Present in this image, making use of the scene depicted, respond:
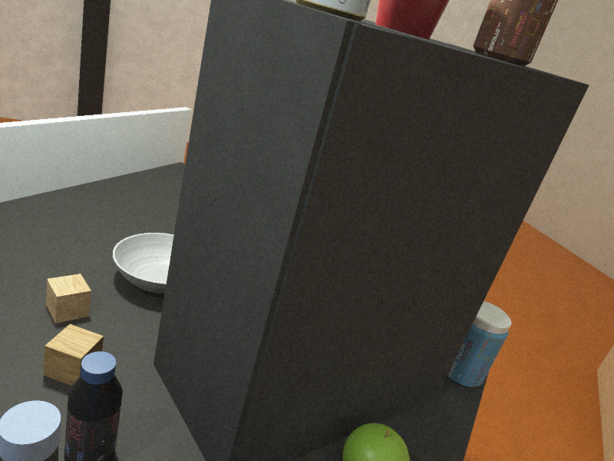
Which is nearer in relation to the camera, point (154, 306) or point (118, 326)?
point (118, 326)

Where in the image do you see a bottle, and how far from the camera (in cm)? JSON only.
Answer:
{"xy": [94, 410], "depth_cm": 45.6}

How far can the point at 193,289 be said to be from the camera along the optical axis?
535 millimetres

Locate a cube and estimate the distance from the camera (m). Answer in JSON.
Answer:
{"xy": [70, 353], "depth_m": 0.567}

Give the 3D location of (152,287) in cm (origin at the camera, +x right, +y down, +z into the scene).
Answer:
(-23.3, 8.6, 74.1)

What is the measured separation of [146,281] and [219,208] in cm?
31.3

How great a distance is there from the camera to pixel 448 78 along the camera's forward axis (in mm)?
402

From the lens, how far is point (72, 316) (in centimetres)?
68.0

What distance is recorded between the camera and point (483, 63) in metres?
0.419

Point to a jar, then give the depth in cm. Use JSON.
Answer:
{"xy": [480, 346], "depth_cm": 73.5}

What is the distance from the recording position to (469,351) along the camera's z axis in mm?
745

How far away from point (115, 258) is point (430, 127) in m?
0.543

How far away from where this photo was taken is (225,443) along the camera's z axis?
0.501 meters

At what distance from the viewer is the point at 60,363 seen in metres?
0.574

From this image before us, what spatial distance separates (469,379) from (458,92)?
0.504m

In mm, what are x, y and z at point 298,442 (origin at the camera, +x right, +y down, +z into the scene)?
(-9, 241, 558)

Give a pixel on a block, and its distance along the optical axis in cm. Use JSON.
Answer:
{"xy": [67, 297], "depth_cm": 66.2}

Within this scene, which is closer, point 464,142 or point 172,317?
point 464,142

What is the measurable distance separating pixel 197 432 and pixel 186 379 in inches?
2.33

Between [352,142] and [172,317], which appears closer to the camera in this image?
[352,142]

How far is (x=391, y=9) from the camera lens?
50.9 centimetres
